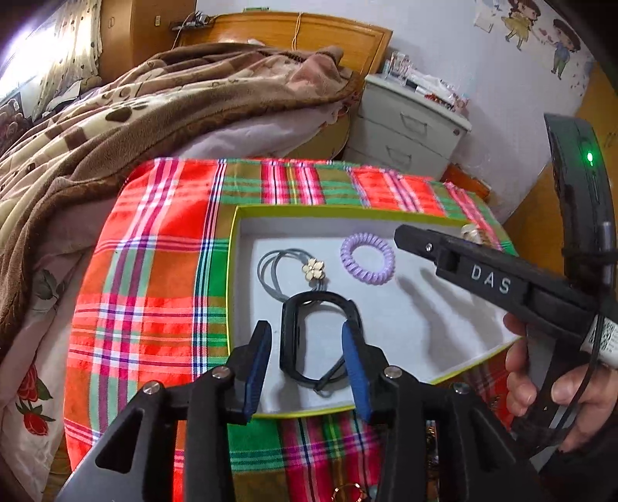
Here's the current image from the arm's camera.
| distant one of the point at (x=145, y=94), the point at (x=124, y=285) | the point at (x=145, y=94) |
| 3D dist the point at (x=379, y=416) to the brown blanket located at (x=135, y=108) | 29 inches |
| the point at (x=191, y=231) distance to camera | 7 inches |
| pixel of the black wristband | (x=309, y=340) |
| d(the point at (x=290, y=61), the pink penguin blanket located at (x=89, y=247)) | not visible |
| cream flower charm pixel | (x=314, y=268) |
